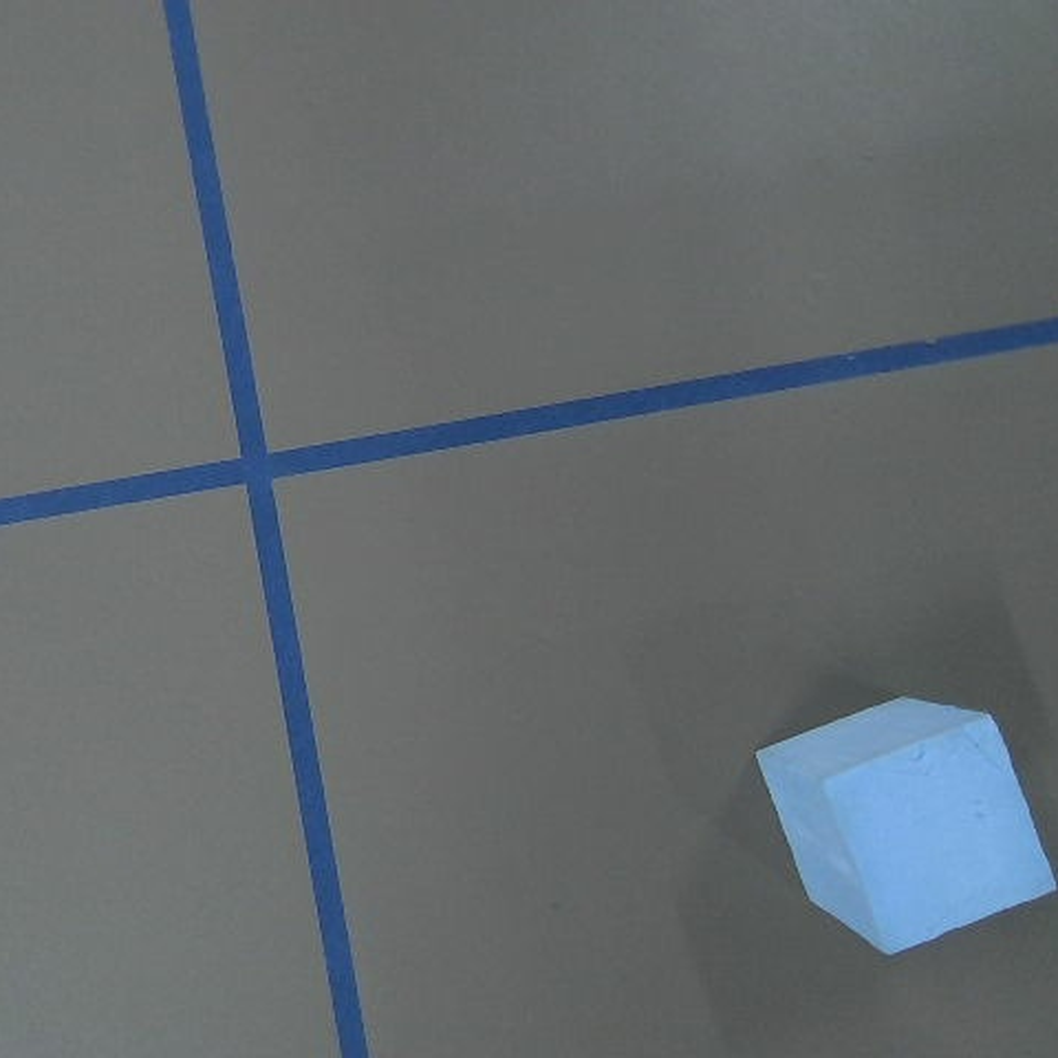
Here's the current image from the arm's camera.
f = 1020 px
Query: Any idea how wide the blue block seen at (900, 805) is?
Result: roughly 7.9 cm
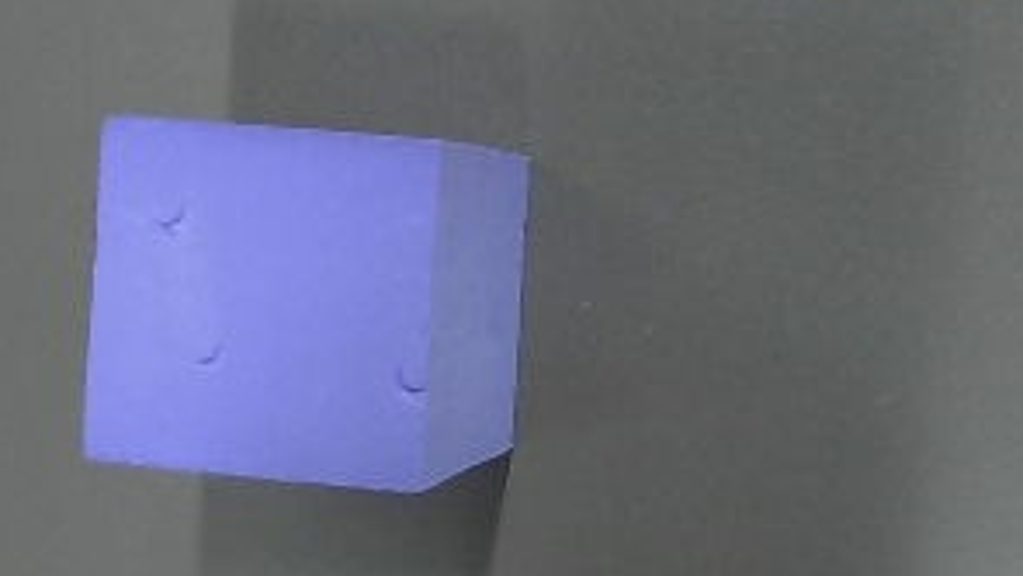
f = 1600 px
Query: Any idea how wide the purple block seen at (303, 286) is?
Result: roughly 7.9 cm
